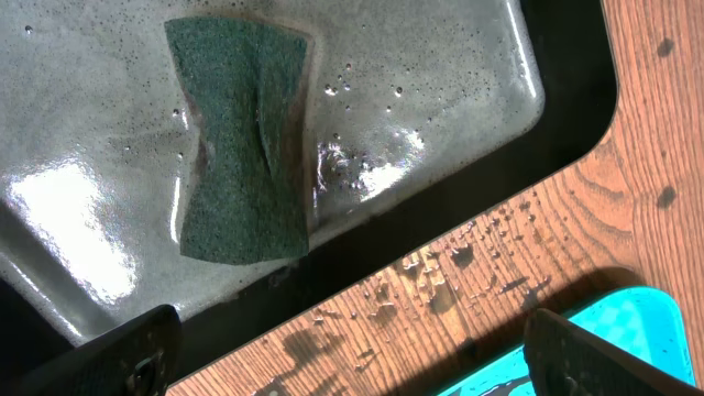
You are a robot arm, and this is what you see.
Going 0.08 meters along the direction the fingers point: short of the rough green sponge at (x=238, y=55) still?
no
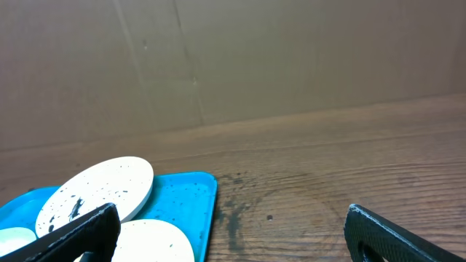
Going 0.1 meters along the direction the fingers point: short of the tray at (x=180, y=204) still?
yes
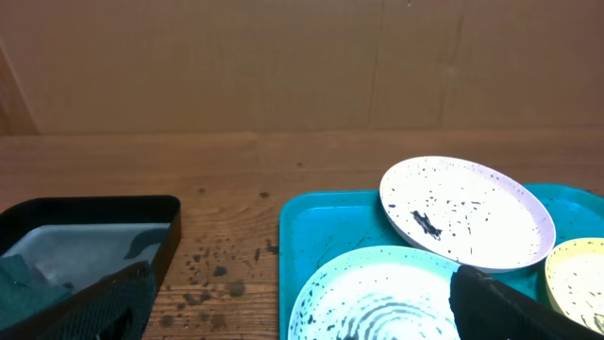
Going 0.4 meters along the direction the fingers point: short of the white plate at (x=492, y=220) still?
no
